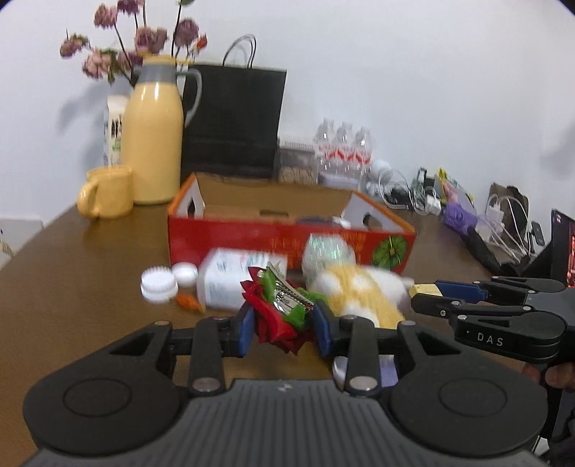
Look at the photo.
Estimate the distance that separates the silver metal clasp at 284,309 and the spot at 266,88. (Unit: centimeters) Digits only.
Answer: 60.6
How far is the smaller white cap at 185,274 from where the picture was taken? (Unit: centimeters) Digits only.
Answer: 28.3
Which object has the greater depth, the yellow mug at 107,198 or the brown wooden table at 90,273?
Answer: yellow mug
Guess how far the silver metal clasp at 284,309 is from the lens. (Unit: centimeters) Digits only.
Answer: 14.1
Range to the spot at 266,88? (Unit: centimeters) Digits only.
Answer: 58.6
